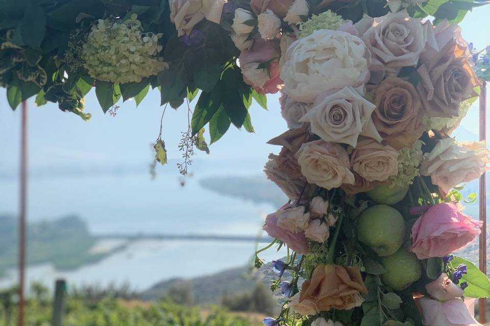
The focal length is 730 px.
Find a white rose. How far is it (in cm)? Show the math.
Pixel: (324, 64)
Edge pixels: (282, 78), (366, 51)
Size in the image = sqrt((366 - 282)^2 + (78 - 51)^2) = 88 px
Real size: about 11.4 cm
Distance from the camera = focal length * real size / size in the image = 730 * 11.4 / 88 = 94.6 cm
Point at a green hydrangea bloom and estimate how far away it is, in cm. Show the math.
Pixel: (121, 51)
Edge pixels: (82, 46), (167, 63)
Size in the image = sqrt((167 - 82)^2 + (63 - 46)^2) = 87 px
Real size: about 13.2 cm
Distance from the camera = focal length * real size / size in the image = 730 * 13.2 / 87 = 110.8 cm
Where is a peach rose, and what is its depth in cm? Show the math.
Pixel: (398, 113)
Edge pixels: (391, 77), (404, 146)
Size in the image = sqrt((404 - 391)^2 + (146 - 77)^2) = 70 px
Real size: about 9.1 cm
Distance from the camera = focal length * real size / size in the image = 730 * 9.1 / 70 = 94.9 cm
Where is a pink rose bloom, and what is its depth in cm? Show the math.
Pixel: (443, 231)
Edge pixels: (412, 242), (480, 221)
Size in the image = sqrt((480 - 412)^2 + (242 - 221)^2) = 71 px
Real size: about 9.1 cm
Distance from the camera = focal length * real size / size in the image = 730 * 9.1 / 71 = 93.6 cm
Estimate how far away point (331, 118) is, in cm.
91.3
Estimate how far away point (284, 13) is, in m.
1.042
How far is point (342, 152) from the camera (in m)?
0.946
